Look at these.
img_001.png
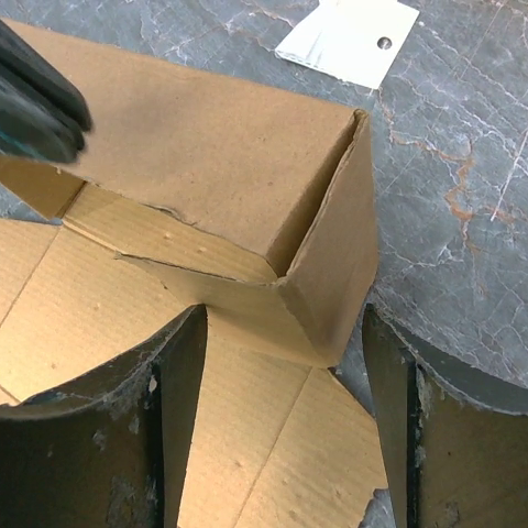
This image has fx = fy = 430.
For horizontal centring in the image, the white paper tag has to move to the left.
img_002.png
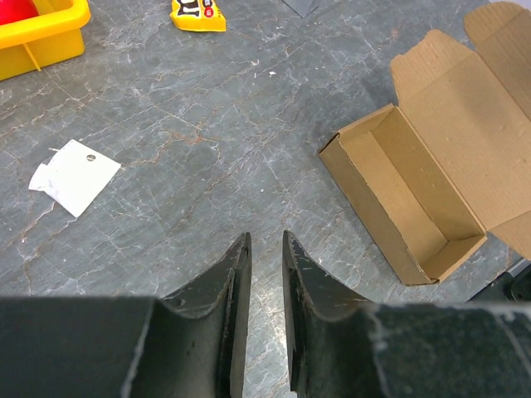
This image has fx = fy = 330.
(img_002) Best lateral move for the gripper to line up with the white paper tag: left.
